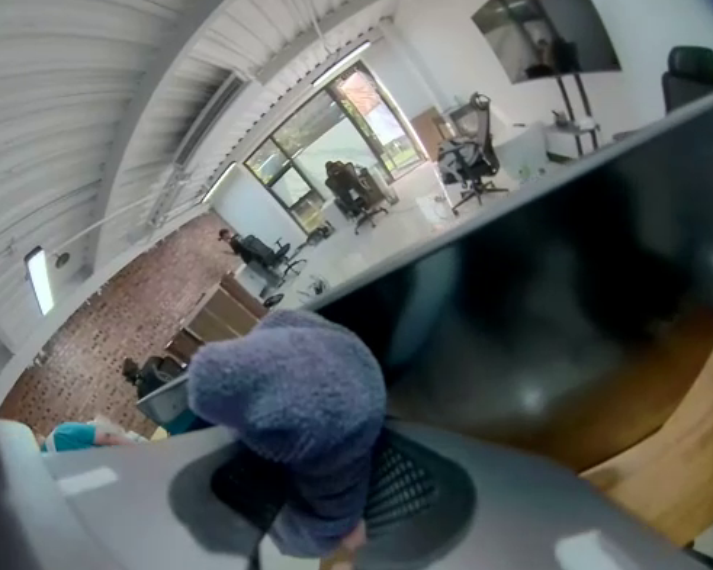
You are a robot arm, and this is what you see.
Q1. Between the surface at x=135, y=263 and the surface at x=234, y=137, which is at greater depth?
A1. surface at x=234, y=137

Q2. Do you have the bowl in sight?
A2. no

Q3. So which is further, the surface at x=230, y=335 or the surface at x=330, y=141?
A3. surface at x=330, y=141

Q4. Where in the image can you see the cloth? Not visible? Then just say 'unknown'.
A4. x=294, y=411

